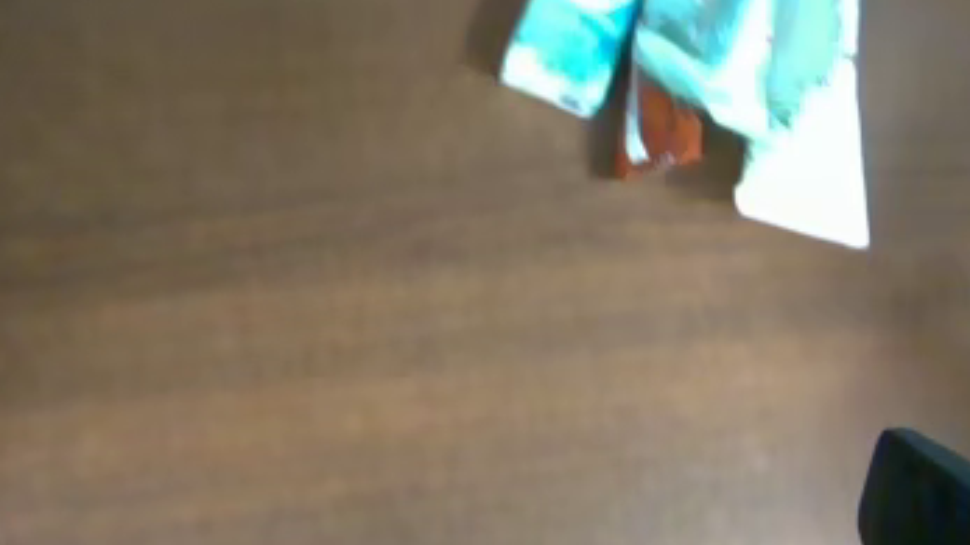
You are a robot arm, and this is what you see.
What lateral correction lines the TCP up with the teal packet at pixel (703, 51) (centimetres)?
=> right: 13.3 cm
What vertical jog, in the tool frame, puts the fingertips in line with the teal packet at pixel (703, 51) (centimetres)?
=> down: 6.7 cm
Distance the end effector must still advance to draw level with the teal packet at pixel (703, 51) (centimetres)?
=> 33.7 cm
